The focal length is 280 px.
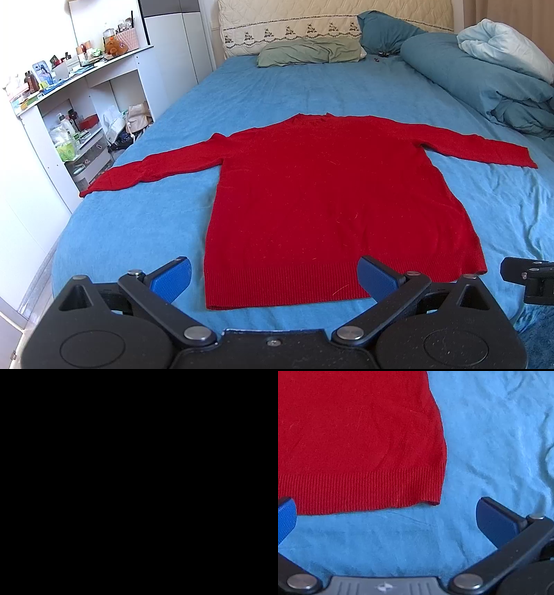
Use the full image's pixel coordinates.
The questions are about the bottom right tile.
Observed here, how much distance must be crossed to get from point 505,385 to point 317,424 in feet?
1.081

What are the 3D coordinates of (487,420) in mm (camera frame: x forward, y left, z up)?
(414, -112, 93)

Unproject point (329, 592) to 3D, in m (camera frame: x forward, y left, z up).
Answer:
(0.058, 0.018, -0.025)

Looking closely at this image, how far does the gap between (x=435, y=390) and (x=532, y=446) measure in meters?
0.182

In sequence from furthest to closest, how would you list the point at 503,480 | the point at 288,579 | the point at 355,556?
the point at 503,480
the point at 355,556
the point at 288,579

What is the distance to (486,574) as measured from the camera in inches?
2.62

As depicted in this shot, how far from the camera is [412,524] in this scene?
0.313 meters

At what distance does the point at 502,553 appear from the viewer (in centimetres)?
7.5

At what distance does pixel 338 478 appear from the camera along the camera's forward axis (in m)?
0.332

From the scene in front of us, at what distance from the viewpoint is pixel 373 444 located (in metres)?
0.364

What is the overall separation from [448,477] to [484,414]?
0.453 feet

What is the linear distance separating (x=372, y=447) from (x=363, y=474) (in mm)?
44

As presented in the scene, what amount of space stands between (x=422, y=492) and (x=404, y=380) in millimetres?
218

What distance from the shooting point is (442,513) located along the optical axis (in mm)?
322

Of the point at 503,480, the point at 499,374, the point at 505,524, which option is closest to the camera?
the point at 505,524

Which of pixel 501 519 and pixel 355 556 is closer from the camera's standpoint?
pixel 501 519

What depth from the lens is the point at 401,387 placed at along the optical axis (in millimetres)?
437

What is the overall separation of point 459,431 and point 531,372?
238mm

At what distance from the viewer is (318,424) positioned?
37.8 centimetres

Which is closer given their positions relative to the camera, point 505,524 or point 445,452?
point 505,524

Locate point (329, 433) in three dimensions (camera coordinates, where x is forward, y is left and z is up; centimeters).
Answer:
(37.1, 12.0, 6.8)

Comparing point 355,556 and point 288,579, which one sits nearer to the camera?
point 288,579

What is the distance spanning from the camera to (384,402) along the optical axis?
1.354 feet
